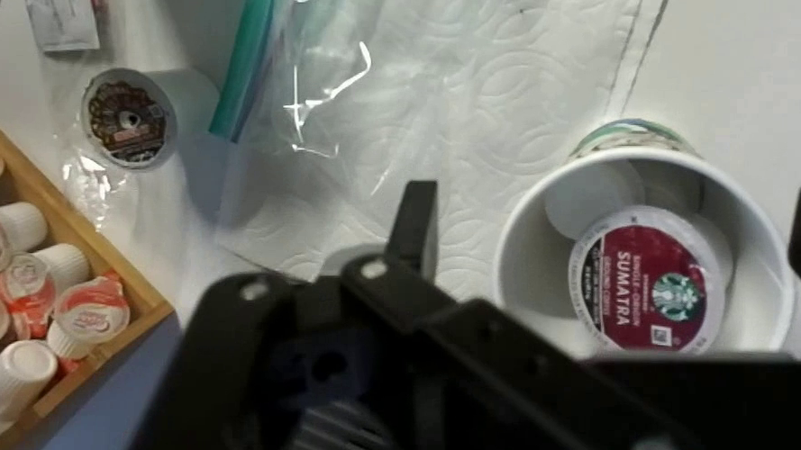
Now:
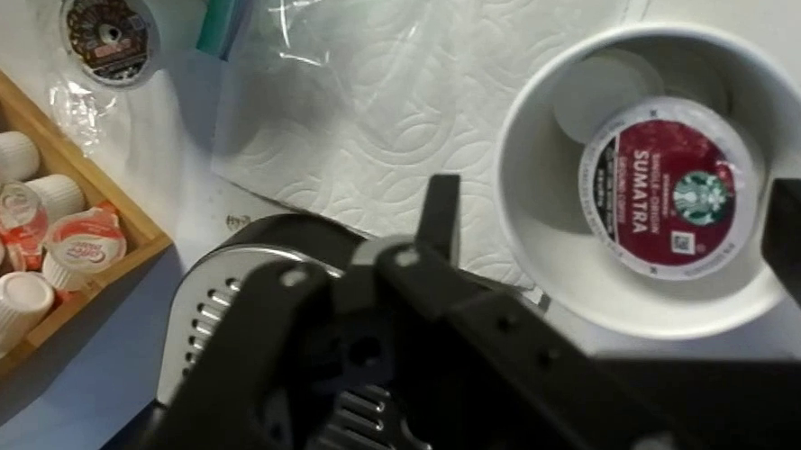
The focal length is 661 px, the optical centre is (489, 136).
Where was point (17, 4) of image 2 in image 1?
[34, 82]
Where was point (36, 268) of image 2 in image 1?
[40, 336]
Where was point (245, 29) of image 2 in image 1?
[256, 113]
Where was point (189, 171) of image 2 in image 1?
[194, 242]
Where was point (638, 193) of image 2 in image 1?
[621, 289]
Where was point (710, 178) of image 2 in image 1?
[684, 279]
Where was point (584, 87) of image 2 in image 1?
[573, 193]
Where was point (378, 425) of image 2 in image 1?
out of view
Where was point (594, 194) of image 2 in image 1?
[582, 288]
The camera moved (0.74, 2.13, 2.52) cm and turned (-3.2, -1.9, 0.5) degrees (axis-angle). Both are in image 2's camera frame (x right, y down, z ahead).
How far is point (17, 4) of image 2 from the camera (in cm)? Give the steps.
Match in image 1: (34, 82)
Lens distortion: small
With the camera's turn undone = (34, 82) rotated by (3.2, 1.9, -0.5) degrees = (62, 50)
Shift in y = 50 - 4 = 46 px
Pixels from centre = 50 - 136 = -86 px
Depth = (focal length * move down - pixels from centre * move ahead) / shift = (661 * 2.13 - (-86) * 2.52) / 46 = (1407.93 - (-216.72)) / 46 = 1624.65 / 46 = 35.3 cm
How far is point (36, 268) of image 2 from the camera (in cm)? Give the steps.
Match in image 1: (40, 336)
Lens distortion: small
With the camera's turn undone = (40, 336) rotated by (3.2, 1.9, -0.5) degrees = (79, 296)
Shift in x = 79 - 36 = 43 px
Pixels from centre = 79 - 489 = -410 px
Depth = (focal length * move right - pixels from centre * move ahead) / shift = (661 * 0.74 - (-410) * 2.52) / 43 = (489.14 - (-1033.2)) / 43 = 1522.34 / 43 = 35.4 cm
